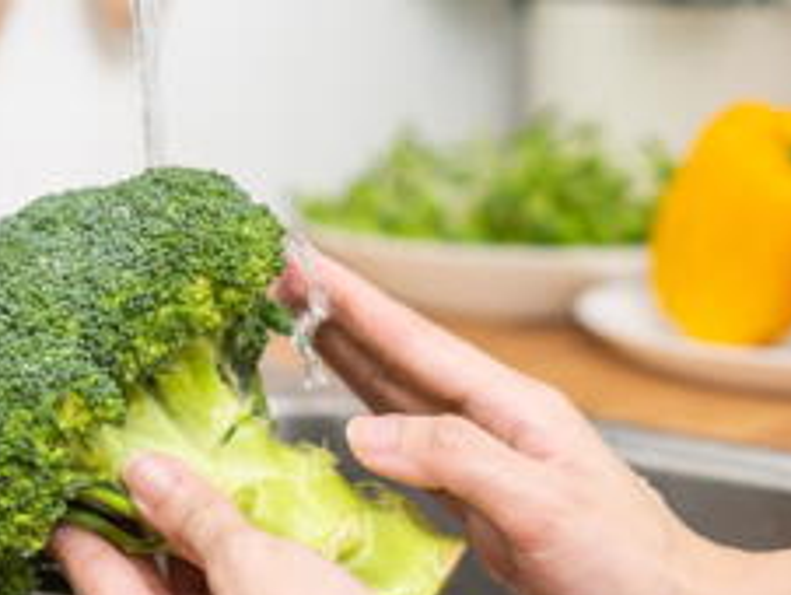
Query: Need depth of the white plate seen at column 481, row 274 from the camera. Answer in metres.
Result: Approximately 1.670 metres.
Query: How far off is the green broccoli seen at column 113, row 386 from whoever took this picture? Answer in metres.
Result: Approximately 1.137 metres.
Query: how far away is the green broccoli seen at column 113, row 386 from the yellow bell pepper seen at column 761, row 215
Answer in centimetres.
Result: Approximately 56.0 centimetres.
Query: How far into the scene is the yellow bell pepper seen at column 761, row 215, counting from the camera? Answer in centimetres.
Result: Approximately 160.9 centimetres.
